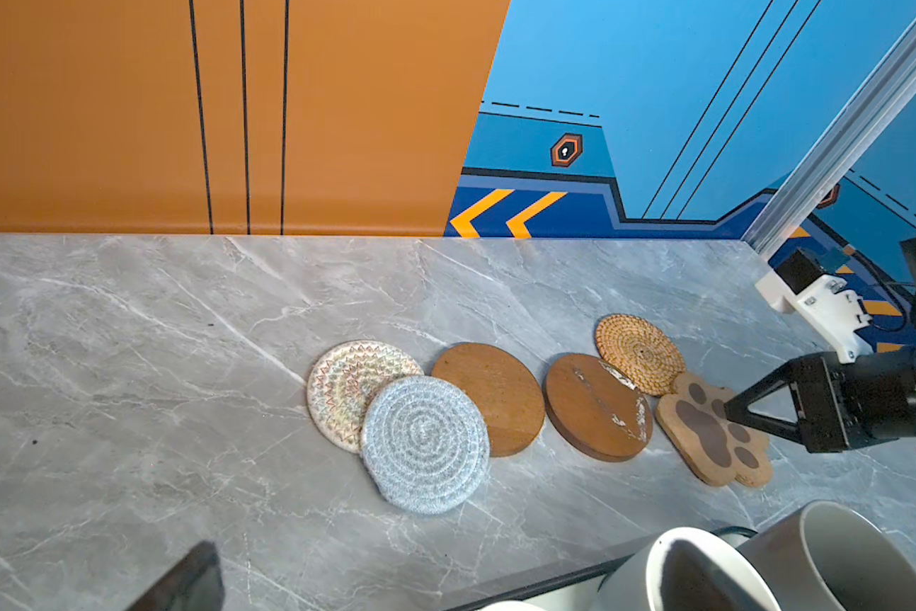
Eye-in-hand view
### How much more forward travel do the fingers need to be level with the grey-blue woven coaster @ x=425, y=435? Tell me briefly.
About 23.8 centimeters, forward only.

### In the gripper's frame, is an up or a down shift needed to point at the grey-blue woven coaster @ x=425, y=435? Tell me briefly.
Move down.

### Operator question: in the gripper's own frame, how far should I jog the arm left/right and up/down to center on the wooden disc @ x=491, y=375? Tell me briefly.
Go 4.9 centimeters right and 17.5 centimeters down.

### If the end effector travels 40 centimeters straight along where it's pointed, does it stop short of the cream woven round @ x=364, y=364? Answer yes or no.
no

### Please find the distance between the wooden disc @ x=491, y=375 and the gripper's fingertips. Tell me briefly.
The fingertips are 35.9 centimeters from the wooden disc @ x=491, y=375.

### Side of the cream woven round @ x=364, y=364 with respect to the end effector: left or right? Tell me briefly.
Left, judging by the image.

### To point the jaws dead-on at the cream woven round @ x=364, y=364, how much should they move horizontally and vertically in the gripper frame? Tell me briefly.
You'd move 6.8 centimeters left and 15.3 centimeters down.

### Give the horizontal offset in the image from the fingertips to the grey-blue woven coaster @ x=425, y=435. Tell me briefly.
1.2 centimeters left.

